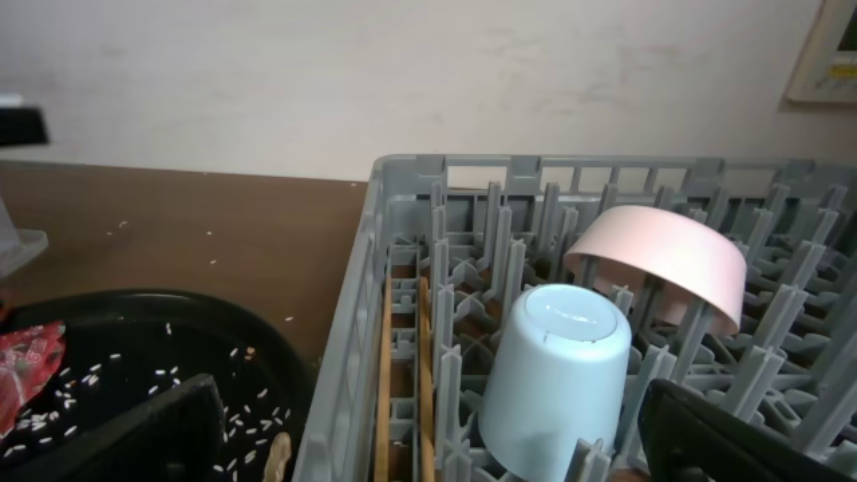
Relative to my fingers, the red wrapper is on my left.
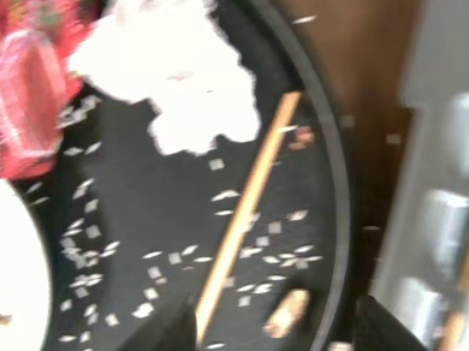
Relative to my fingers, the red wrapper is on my left.
